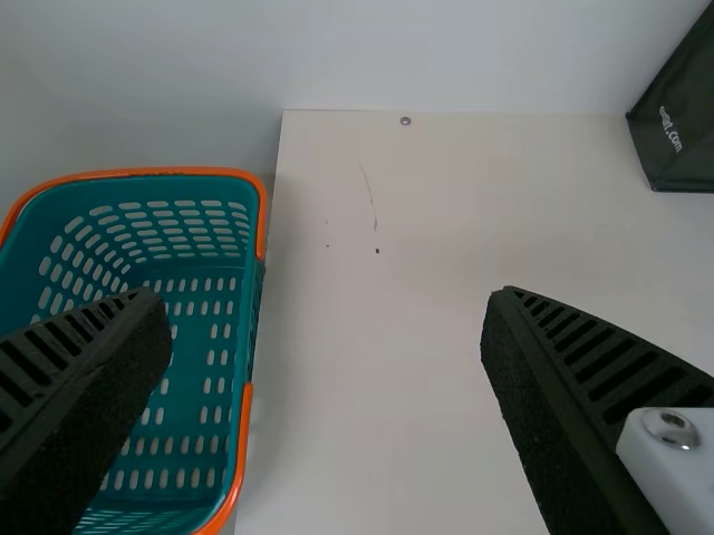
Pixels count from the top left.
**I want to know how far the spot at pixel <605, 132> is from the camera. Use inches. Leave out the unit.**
23.2

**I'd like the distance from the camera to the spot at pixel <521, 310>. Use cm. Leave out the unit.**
10.2

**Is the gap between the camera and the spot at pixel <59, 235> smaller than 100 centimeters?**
yep

